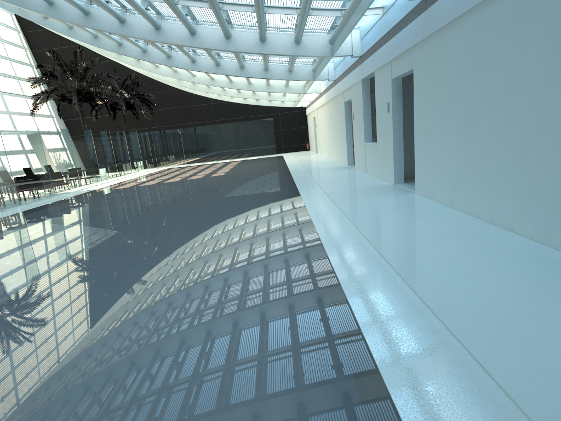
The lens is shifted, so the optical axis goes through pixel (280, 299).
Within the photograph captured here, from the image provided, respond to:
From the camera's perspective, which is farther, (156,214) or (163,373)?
(156,214)

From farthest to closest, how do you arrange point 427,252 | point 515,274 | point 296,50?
point 296,50, point 427,252, point 515,274

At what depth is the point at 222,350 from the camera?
3.41 meters

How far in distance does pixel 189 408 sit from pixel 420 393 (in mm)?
1284

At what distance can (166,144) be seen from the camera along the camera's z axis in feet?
119

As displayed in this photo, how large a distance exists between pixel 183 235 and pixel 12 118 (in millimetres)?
28281

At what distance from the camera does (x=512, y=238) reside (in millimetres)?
5354

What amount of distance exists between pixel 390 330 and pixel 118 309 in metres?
2.61

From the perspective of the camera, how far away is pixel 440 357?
2.92 meters

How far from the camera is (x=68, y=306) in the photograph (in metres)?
4.83

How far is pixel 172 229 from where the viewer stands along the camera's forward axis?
870 cm

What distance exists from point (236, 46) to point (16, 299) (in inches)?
420

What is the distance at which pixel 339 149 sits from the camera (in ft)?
66.5

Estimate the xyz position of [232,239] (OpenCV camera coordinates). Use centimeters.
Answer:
(-73, -90, 720)

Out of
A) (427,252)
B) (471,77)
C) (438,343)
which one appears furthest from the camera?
(471,77)

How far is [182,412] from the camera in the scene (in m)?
2.67

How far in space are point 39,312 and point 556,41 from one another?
5543 millimetres

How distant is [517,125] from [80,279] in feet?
17.6

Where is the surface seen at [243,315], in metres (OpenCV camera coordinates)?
(-0.31, 0.14, 4.05)

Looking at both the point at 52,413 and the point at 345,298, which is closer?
the point at 52,413

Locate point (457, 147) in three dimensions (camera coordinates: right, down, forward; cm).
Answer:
(262, -225, 705)

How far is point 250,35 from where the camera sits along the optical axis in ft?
43.0

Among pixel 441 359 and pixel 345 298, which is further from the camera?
pixel 345 298
